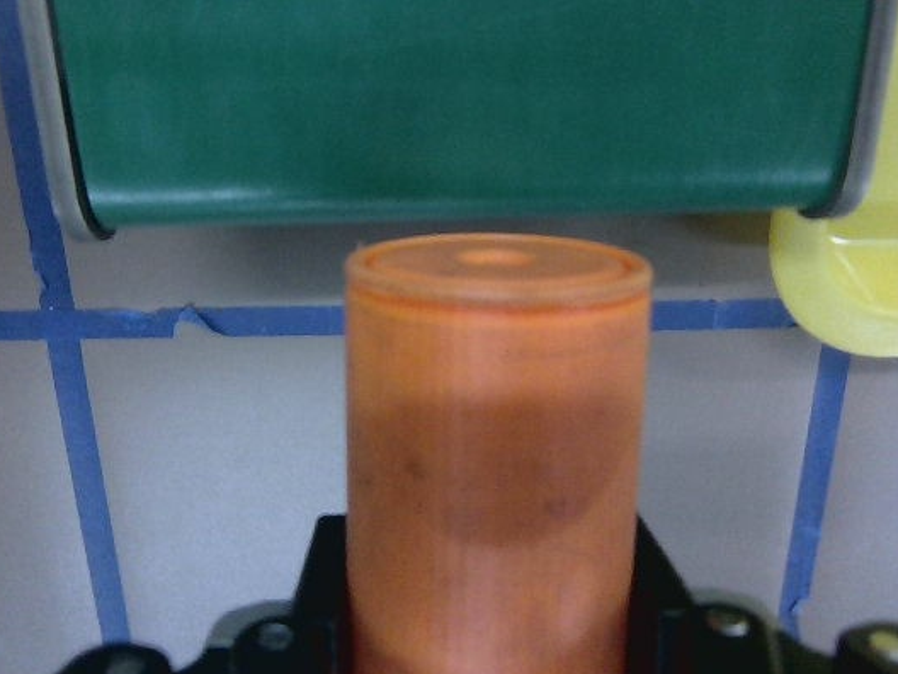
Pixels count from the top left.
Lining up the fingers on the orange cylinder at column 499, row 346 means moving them 0.0 cm to the right and 5.1 cm up.
